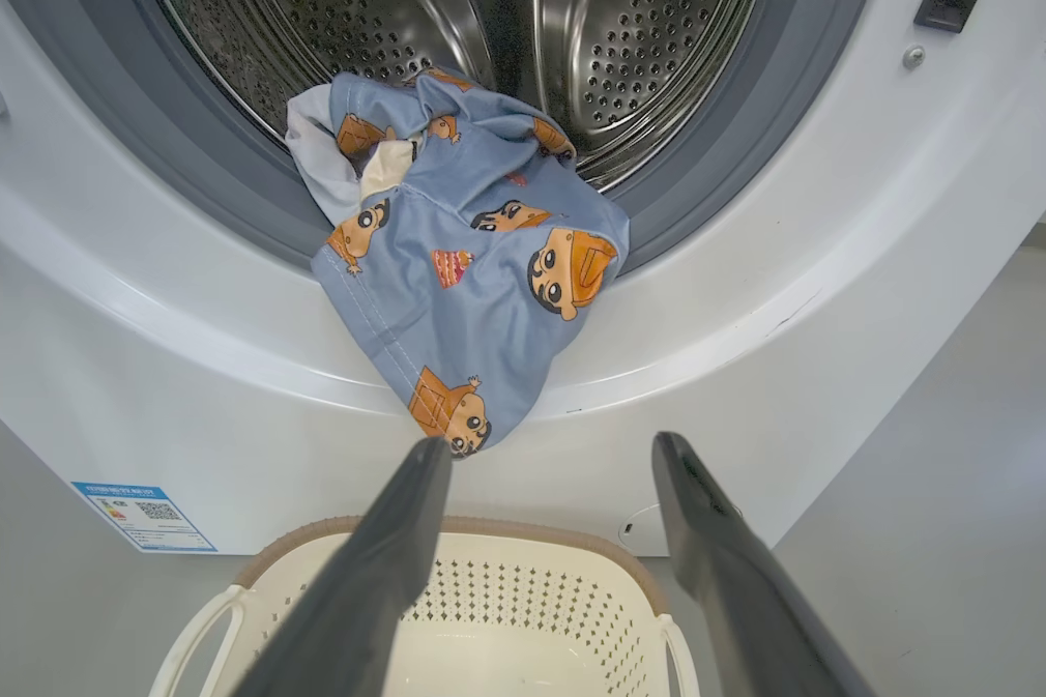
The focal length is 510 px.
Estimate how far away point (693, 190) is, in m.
0.236
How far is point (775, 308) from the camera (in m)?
0.276
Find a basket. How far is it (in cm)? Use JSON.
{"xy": [536, 630], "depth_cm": 43.1}
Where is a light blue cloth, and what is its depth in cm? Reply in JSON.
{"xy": [471, 260], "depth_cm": 24.0}
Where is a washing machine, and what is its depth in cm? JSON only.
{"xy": [836, 143], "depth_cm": 22.5}
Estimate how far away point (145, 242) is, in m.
0.236
